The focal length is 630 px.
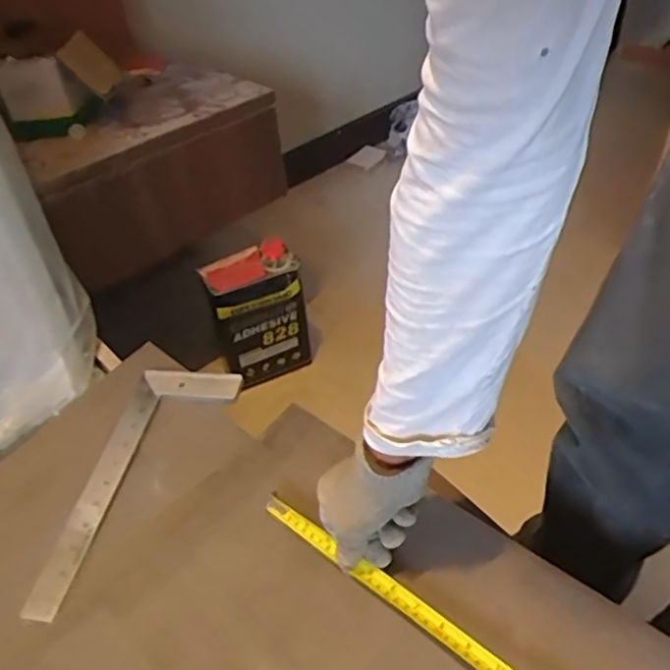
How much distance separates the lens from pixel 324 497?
541mm

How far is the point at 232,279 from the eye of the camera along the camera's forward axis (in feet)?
3.658

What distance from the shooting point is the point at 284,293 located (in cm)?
114.5

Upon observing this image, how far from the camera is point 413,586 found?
21.78 inches

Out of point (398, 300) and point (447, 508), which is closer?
point (398, 300)

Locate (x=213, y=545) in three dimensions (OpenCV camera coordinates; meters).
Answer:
(-0.120, 0.209, 0.629)

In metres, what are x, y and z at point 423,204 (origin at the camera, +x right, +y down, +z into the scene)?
(0.048, -0.071, 0.345)

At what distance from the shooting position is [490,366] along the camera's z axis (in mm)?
417

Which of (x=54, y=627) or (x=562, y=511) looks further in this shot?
(x=562, y=511)

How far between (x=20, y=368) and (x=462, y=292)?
60.6 cm

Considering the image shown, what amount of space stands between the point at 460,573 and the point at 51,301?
60.0 cm

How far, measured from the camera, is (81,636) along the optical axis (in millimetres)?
589

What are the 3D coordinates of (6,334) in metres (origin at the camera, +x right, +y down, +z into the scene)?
(-0.391, -0.001, 0.754)

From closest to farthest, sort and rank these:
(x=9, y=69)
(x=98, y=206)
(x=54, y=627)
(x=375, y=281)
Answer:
(x=54, y=627) → (x=9, y=69) → (x=98, y=206) → (x=375, y=281)

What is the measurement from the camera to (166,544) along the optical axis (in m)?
0.636

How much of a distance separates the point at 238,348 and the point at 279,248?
0.202 metres

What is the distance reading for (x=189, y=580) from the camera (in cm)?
60.9

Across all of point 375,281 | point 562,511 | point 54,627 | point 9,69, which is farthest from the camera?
point 375,281

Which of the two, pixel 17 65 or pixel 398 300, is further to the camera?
pixel 17 65

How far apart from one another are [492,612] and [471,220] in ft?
1.159

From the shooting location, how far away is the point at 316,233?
1627 mm

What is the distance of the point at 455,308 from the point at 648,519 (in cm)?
37.8

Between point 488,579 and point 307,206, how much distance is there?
125.2cm
